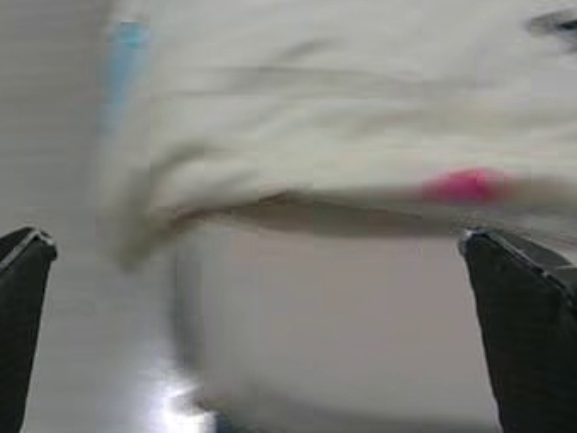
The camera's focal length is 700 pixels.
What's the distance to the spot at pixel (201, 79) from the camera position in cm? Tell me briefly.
Close to 45.4 centimeters.
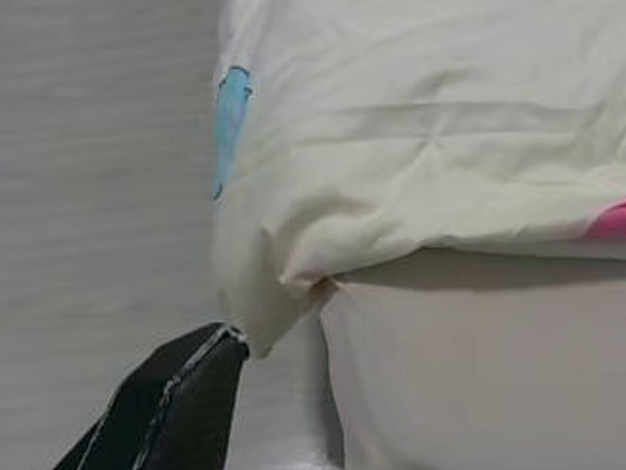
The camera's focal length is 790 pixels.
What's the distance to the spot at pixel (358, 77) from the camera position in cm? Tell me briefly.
Close to 46.8 centimeters.
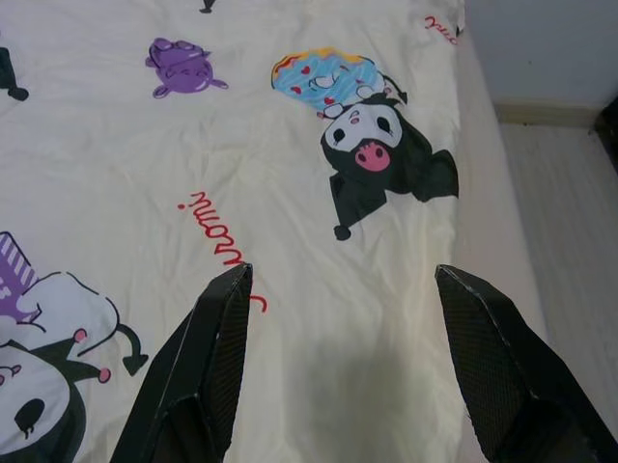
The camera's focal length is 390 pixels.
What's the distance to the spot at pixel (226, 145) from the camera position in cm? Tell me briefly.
Close to 45.3 centimeters.
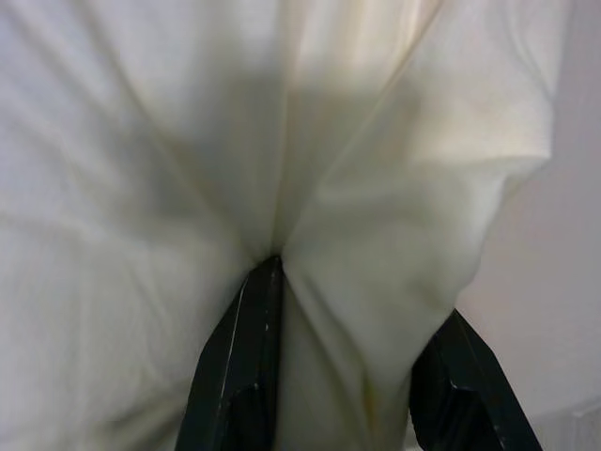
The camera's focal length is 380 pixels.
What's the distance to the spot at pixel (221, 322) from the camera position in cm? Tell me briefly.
Close to 7.4 centimeters.
